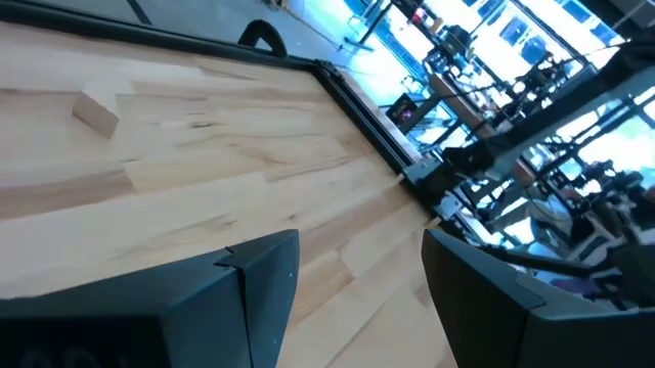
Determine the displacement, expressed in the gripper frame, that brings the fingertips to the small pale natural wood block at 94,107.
22.7 centimetres to the left, then 2.2 centimetres up, then 21.0 centimetres forward

